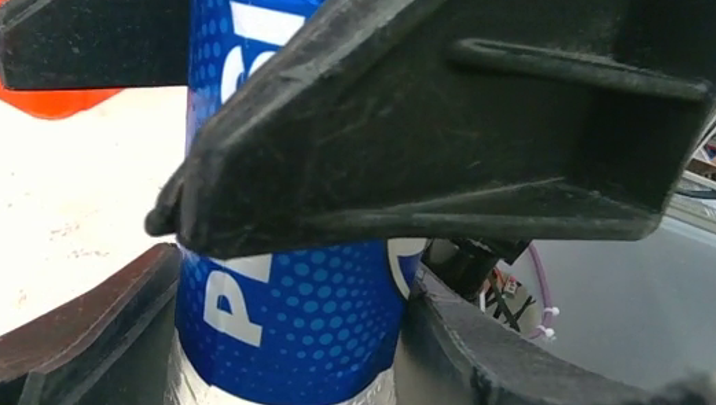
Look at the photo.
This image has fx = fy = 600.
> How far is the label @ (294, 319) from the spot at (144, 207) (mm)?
The estimated distance from the spot at (144, 207) to the label @ (294, 319) is 469 mm.
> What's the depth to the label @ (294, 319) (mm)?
The distance from the camera to the label @ (294, 319) is 98 mm.
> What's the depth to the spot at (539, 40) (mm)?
The spot at (539, 40) sits 83 mm from the camera.
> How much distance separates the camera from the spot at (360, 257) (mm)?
Looking through the camera, the spot at (360, 257) is about 97 mm away.
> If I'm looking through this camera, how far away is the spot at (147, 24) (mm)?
The spot at (147, 24) lies at roughly 105 mm from the camera.
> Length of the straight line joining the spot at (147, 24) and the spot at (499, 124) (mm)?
From the spot at (147, 24) to the spot at (499, 124) it is 65 mm.
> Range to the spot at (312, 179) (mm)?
Measured from the camera, the spot at (312, 179) is 66 mm away.
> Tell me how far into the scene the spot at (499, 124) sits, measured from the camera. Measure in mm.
Along the camera's viewing axis, the spot at (499, 124) is 86 mm out.
